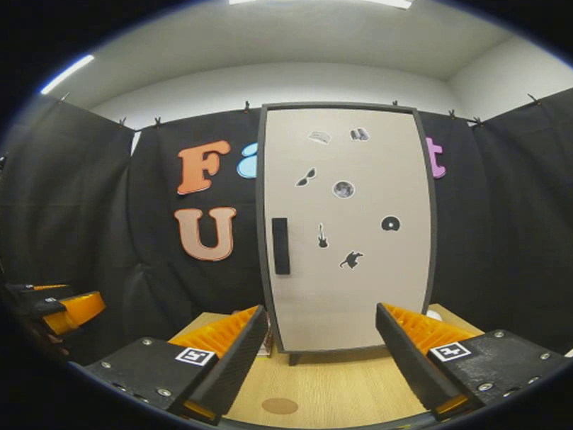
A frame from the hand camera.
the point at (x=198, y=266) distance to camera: 0.97 meters
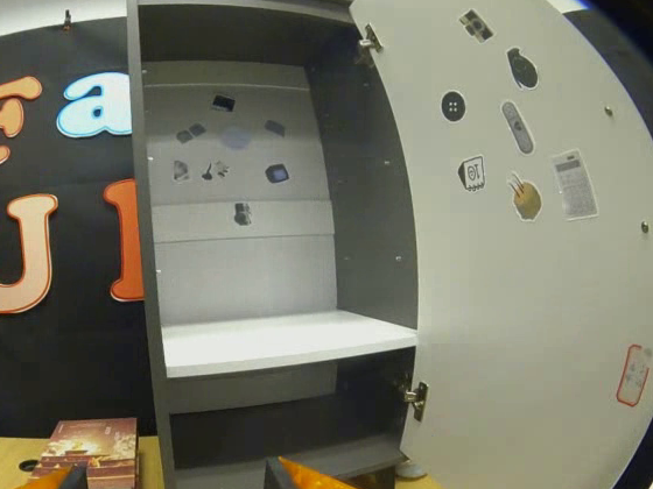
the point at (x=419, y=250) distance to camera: 0.53 meters
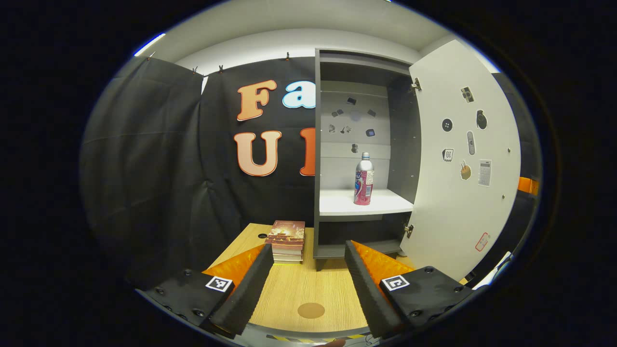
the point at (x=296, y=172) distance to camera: 0.96 meters
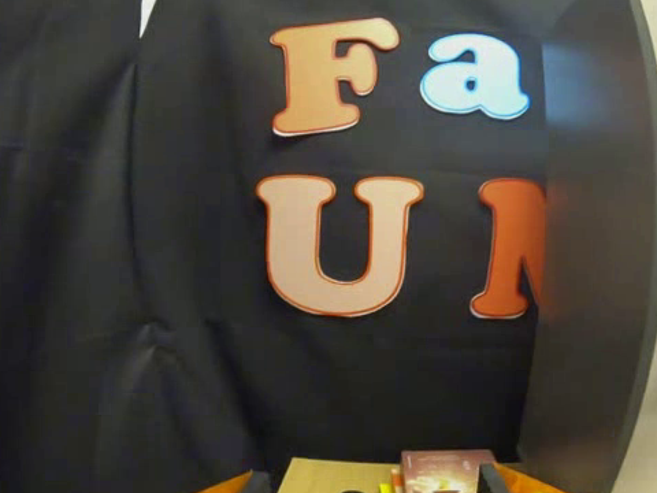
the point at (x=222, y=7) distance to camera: 0.95 meters
